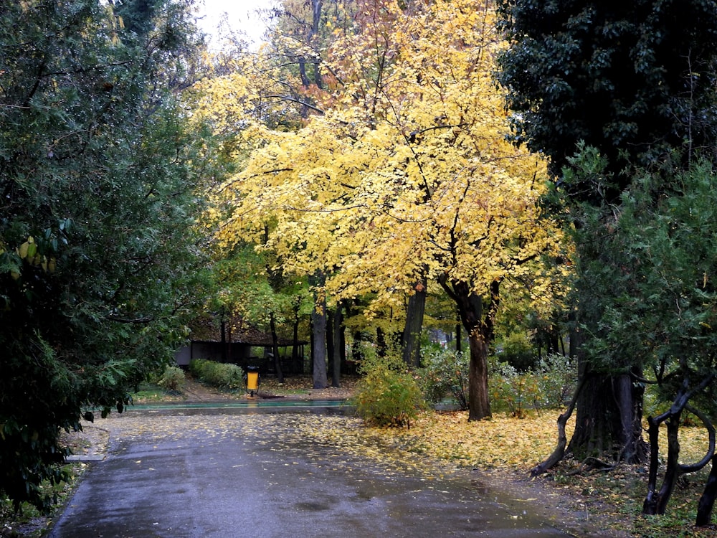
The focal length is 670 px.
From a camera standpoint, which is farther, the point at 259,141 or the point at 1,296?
the point at 259,141

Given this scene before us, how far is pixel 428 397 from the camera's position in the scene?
1981cm

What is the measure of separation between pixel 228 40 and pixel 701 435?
21376 mm

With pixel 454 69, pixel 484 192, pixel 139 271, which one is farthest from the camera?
pixel 454 69

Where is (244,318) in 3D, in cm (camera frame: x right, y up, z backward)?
(-509, -222, -2978)

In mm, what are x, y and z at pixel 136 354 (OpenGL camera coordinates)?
(-1805, -697, -5441)

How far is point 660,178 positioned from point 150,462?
895 cm

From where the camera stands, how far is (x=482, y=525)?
23.8ft

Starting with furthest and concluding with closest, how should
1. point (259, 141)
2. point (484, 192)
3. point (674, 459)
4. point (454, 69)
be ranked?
point (259, 141)
point (454, 69)
point (484, 192)
point (674, 459)

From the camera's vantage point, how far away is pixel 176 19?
6137 mm

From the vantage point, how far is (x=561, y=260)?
478 inches

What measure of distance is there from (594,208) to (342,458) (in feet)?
21.6

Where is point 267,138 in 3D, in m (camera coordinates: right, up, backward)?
(-2.50, 3.56, -18.28)

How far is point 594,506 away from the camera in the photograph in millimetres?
8188

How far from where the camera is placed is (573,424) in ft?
53.5

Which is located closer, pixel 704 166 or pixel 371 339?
pixel 704 166

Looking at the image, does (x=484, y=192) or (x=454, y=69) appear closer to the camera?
(x=484, y=192)

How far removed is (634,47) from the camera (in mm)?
8992

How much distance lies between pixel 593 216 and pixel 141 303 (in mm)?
4959

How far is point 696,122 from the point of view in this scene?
8.93m

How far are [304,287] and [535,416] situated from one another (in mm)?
14881

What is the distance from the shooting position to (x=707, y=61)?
363 inches

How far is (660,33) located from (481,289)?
6308 millimetres
